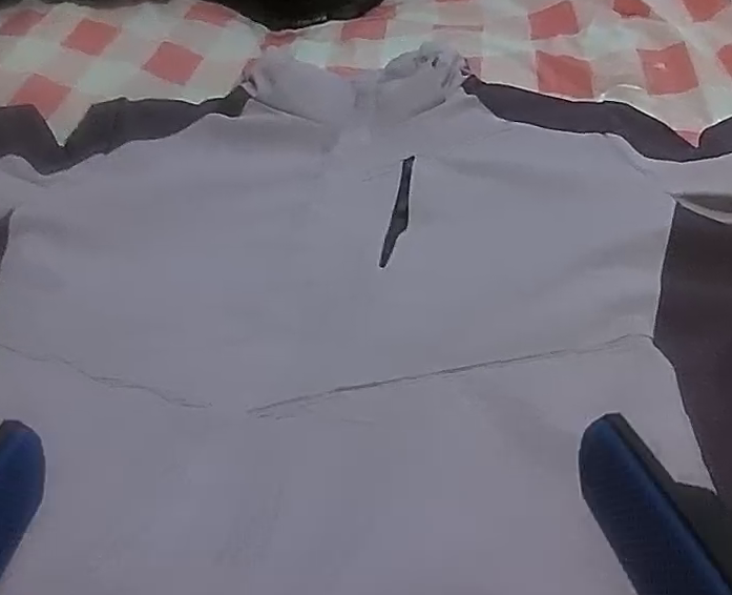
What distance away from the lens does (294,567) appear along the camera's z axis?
205 mm

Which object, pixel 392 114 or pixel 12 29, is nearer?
pixel 392 114

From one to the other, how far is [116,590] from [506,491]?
0.14m

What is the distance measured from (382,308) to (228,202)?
166 mm

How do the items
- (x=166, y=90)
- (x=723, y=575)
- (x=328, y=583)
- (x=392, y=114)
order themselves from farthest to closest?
(x=166, y=90), (x=392, y=114), (x=328, y=583), (x=723, y=575)

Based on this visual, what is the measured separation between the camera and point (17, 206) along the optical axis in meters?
0.43

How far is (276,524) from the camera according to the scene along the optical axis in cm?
22.2

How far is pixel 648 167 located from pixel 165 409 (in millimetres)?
313

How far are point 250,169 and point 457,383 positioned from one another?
26.7cm

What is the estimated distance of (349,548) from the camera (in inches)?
8.27

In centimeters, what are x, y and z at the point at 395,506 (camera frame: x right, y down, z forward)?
(1.1, 7.4, 22.3)

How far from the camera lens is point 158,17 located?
2.256ft

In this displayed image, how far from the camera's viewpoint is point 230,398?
28.4cm

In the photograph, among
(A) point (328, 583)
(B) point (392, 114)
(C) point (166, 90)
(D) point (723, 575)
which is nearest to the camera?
(D) point (723, 575)

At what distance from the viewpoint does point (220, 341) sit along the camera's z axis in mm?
319

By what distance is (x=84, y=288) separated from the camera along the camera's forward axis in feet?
1.20

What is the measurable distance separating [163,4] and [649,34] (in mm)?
561

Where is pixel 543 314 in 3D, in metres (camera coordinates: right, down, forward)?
(0.081, 0.009, 0.290)

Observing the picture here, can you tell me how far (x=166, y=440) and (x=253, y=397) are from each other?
4.3 cm

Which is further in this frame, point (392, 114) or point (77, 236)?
point (392, 114)

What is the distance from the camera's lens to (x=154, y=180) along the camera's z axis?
1.520ft

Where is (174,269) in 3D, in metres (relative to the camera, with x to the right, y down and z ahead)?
(-0.114, -0.016, 0.378)
